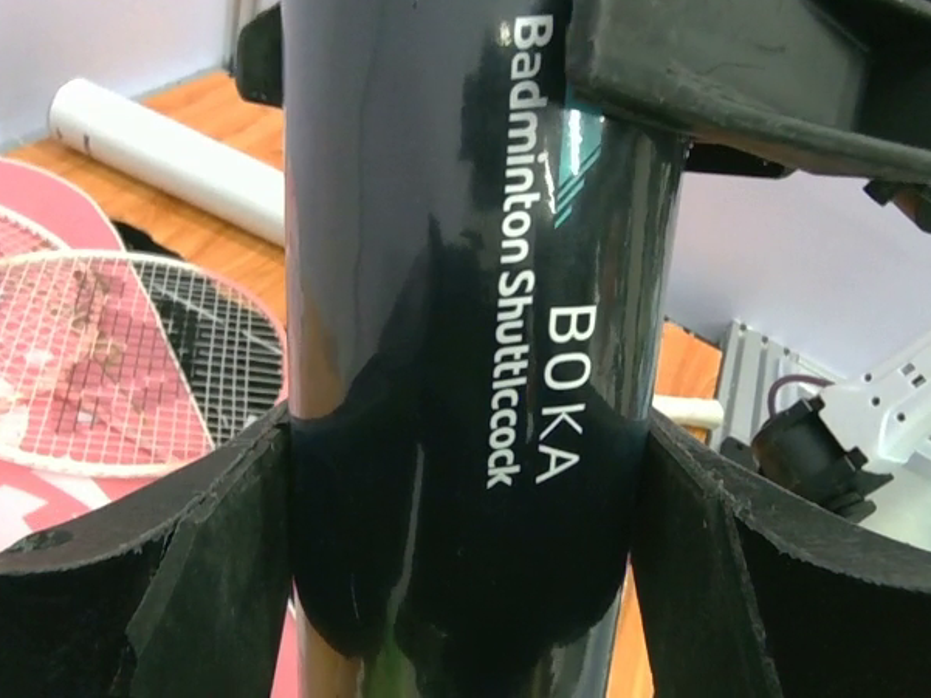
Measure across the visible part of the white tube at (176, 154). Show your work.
True size ≈ 6.4 cm
Edge pixels: (160, 190), (189, 128)
Size in pixels = √((189 - 160)² + (190 - 128)²) = 68 px
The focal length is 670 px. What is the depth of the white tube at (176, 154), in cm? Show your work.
Depth = focal length · true size / size in pixels = 670 · 6.4 / 68 = 63.1 cm
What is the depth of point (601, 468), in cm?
10.8
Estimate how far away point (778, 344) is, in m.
0.824
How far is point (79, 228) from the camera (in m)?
0.529
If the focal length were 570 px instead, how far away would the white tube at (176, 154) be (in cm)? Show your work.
Depth = focal length · true size / size in pixels = 570 · 6.4 / 68 = 53.6 cm
